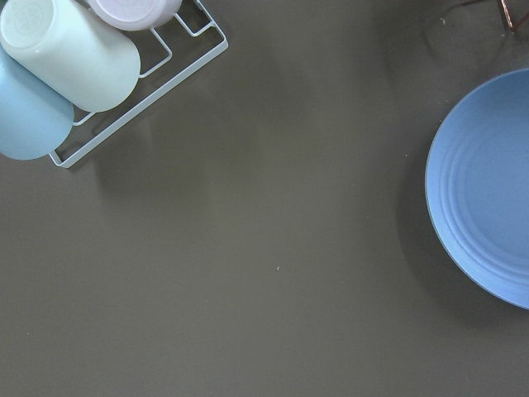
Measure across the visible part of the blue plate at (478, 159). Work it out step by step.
Actual span ≈ 18.0 cm
Opposite edges: (477, 88), (477, 283)
Apparent span = 283 − 88 = 195 px
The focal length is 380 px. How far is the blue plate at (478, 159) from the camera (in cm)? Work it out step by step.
Distance = focal length × actual span ÷ apparent span = 380 × 18.0 ÷ 195 = 35.1 cm
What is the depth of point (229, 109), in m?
0.411
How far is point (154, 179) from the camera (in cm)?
41.3
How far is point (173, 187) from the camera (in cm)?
41.0
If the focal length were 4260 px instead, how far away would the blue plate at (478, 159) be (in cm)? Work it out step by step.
Distance = focal length × actual span ÷ apparent span = 4260 × 18.0 ÷ 195 = 393.2 cm
